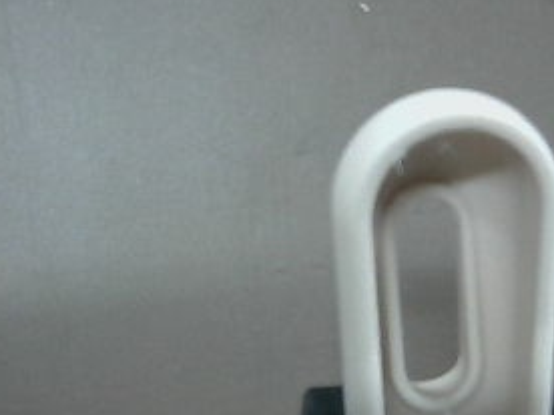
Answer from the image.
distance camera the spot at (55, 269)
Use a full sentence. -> The spot at (55, 269) appears at a camera distance of 0.241 metres.
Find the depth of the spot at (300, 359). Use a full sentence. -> The scene depth at the spot at (300, 359) is 0.238 metres.
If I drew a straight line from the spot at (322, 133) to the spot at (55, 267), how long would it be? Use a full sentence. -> The segment joining the spot at (322, 133) and the spot at (55, 267) has a length of 0.075 metres.
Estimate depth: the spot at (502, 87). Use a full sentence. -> Measured from the camera, the spot at (502, 87) is 0.242 metres away.
